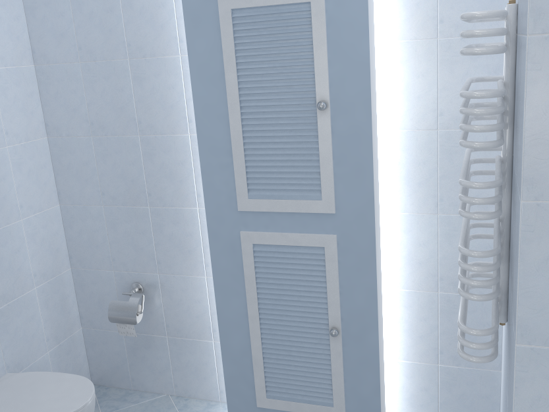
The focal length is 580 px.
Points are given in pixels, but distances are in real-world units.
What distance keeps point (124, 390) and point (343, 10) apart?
7.26 feet

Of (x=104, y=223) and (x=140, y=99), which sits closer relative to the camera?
(x=140, y=99)

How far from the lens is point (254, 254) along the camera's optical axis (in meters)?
2.38

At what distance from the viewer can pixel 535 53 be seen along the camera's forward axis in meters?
1.12

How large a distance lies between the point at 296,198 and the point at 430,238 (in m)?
0.57

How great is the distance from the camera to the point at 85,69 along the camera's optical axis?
265cm

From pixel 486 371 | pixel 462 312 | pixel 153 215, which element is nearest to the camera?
pixel 462 312

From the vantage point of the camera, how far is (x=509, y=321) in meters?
1.66

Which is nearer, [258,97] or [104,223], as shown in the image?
[258,97]

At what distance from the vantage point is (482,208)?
2210mm

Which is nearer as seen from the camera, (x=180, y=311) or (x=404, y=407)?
(x=404, y=407)

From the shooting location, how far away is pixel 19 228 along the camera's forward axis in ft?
8.76

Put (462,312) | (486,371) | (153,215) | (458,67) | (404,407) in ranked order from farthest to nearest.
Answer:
(153,215), (404,407), (486,371), (458,67), (462,312)

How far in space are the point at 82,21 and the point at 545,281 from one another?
2.19 m

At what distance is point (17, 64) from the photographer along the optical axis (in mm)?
2640

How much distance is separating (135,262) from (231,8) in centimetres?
133

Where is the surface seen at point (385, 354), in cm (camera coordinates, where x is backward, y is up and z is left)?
(-252, -65, -48)

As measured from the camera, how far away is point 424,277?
2.37 metres

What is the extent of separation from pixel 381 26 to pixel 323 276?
0.98 metres

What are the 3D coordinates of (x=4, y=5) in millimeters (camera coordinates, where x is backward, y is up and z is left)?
(-2568, 863, 1160)

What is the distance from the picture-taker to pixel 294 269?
92.0 inches

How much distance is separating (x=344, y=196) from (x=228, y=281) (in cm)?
64

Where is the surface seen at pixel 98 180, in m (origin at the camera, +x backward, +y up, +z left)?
(-2.79, 0.12, 0.83)
